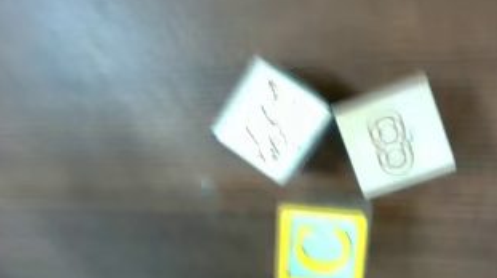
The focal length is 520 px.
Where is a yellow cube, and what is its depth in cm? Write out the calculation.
Pixel: (322, 232)
Opposite edges: (276, 247), (364, 255)
Span in the image = √((364 − 276)² + (255 − 247)²) = 88 px
Physical span ≈ 3.0 cm
Distance = focal length × physical span / span in the image = 520 × 3.0 / 88 = 17.7 cm
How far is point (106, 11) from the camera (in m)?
0.213
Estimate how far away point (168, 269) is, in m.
0.229
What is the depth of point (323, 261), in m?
0.177
